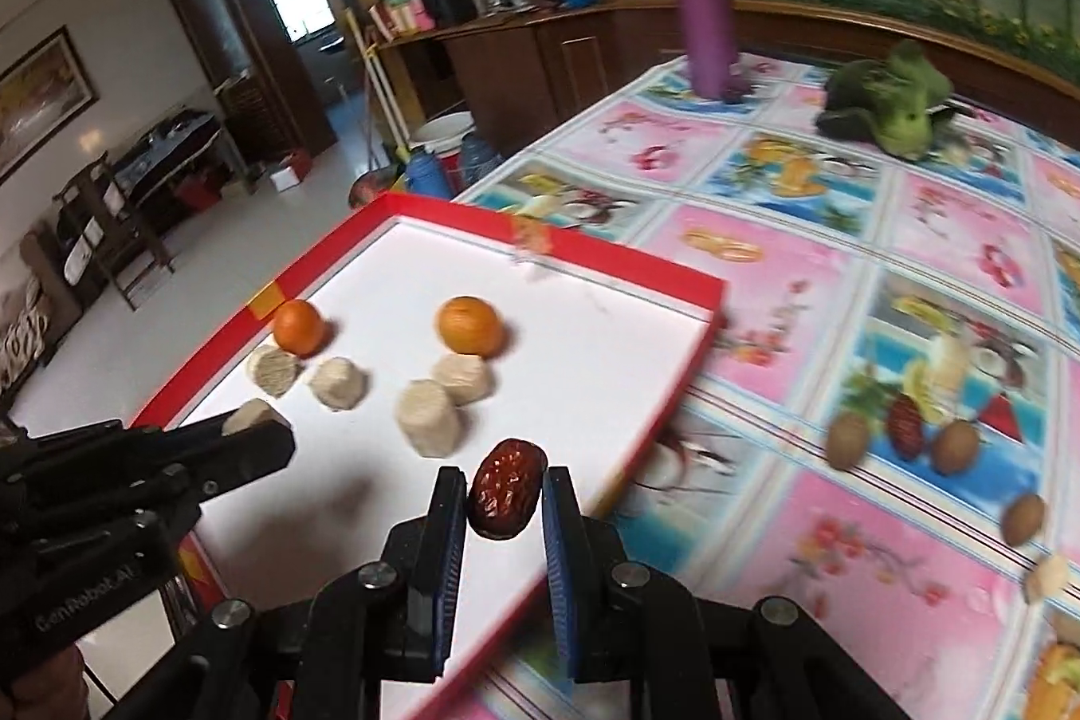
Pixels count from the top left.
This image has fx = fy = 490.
If air were blown at the smaller-looking orange at pixel (x=298, y=323) from the photo's middle outward, which way would the smaller-looking orange at pixel (x=298, y=323) be pushed, right or left?
(A) right (B) left
(B) left
For a narrow frame that holds only half the photo, left or right, which half should go in so the smaller-looking orange at pixel (x=298, y=323) is included?
(A) right (B) left
(B) left
